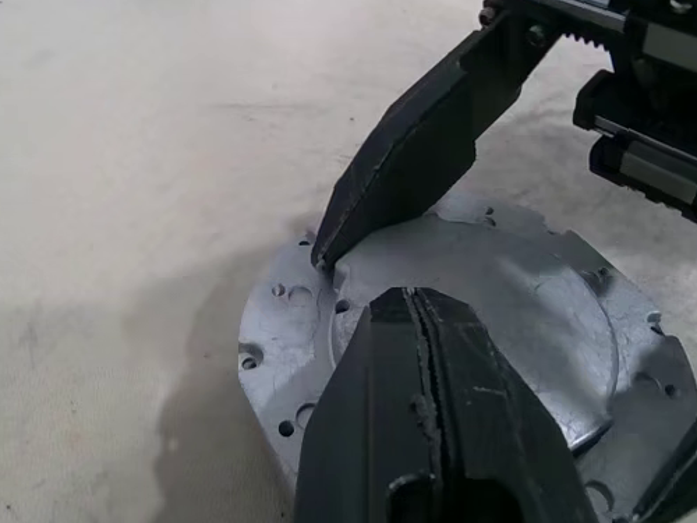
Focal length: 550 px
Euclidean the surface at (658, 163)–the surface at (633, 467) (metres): 0.066
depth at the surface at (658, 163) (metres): 0.121
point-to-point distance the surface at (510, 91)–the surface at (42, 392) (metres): 0.138
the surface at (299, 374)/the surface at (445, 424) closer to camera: surface at (445, 424)
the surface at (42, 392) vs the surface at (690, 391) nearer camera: surface at (690, 391)
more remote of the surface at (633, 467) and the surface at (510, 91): surface at (510, 91)
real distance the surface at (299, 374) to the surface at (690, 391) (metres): 0.079
